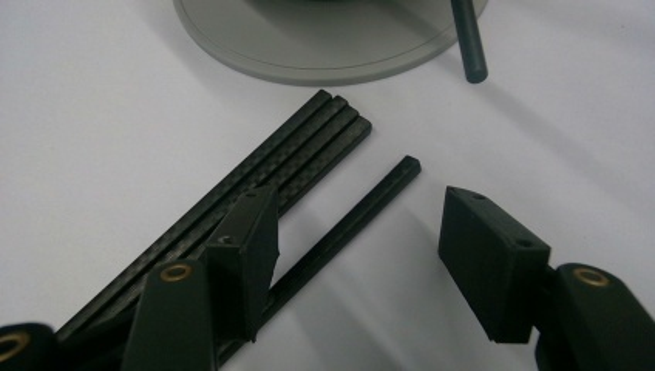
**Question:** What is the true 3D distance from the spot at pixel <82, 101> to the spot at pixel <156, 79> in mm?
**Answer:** 33 mm

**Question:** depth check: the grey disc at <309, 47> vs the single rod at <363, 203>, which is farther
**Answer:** the grey disc

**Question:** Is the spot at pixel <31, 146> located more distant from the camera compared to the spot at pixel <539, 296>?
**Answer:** yes

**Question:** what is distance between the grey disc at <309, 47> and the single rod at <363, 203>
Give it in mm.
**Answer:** 75 mm

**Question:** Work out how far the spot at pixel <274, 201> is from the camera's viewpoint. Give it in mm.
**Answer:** 91 mm

